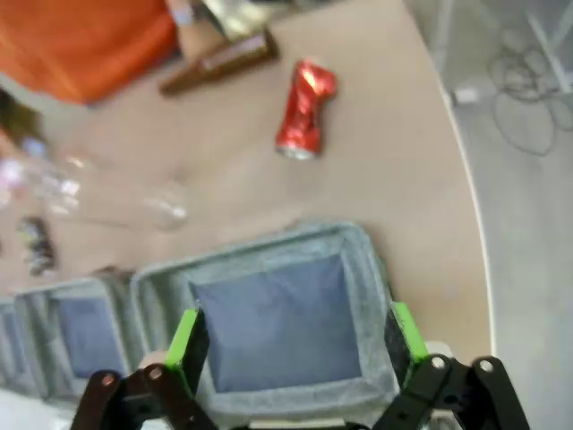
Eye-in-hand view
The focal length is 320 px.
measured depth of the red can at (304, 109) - 36.8 centimetres.
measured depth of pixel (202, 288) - 42.1 centimetres.
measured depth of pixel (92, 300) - 48.6 centimetres.
